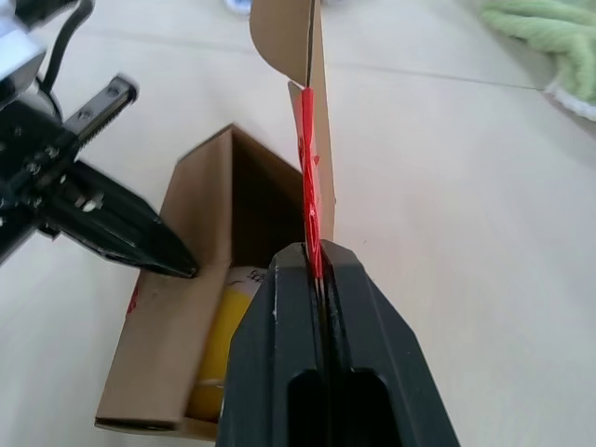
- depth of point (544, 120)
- 277 millimetres
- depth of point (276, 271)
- 74 millimetres
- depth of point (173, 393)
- 131 millimetres
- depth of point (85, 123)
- 177 millimetres
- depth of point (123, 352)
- 163 millimetres
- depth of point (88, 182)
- 161 millimetres
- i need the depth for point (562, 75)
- 278 millimetres
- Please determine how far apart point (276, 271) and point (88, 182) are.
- 126 millimetres
